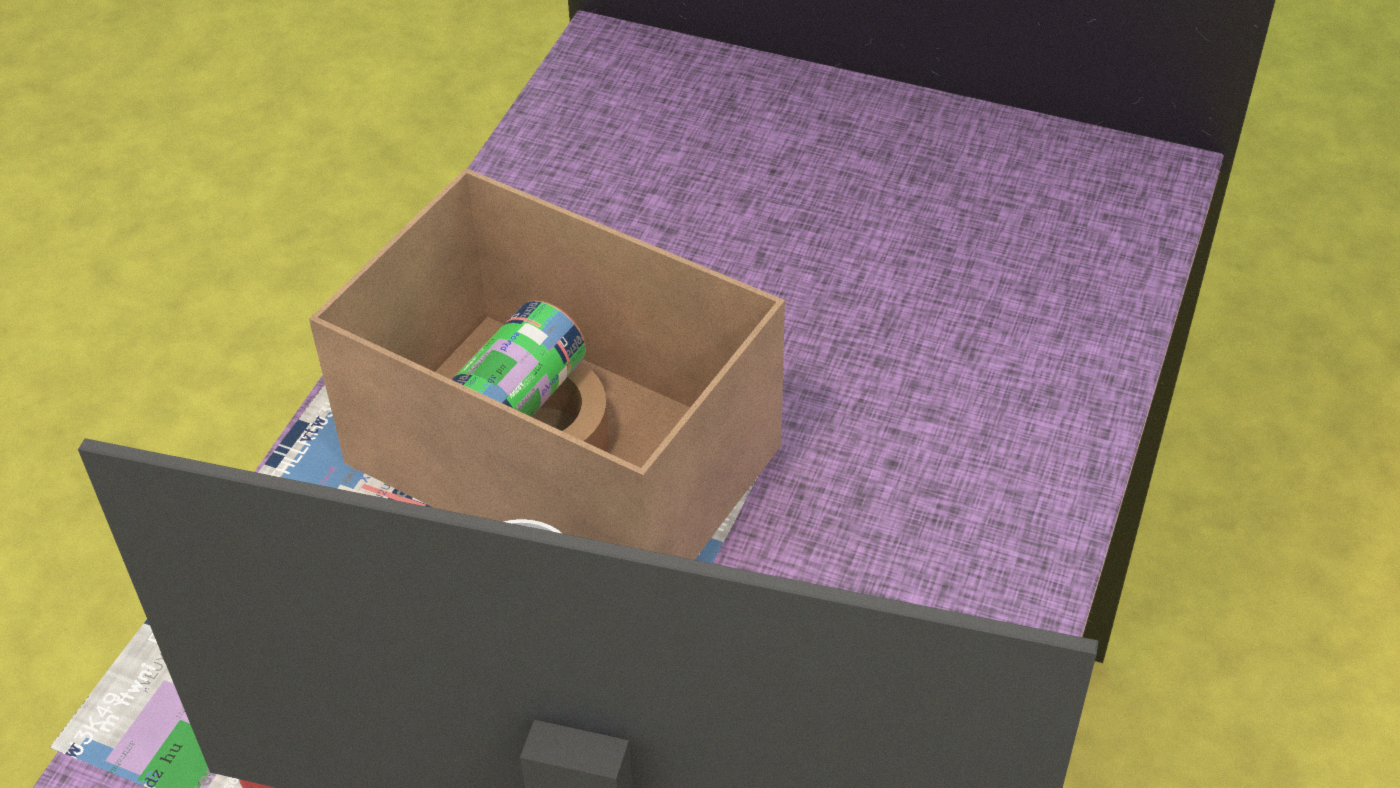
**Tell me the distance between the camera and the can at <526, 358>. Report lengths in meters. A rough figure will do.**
approx. 1.4 m

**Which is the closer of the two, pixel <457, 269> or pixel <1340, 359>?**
pixel <457, 269>

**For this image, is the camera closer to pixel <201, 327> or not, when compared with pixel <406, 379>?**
no

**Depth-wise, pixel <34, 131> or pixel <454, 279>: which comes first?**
pixel <454, 279>

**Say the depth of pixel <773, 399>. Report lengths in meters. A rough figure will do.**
approx. 1.5 m

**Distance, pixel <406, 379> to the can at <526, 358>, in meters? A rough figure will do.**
approx. 0.1 m

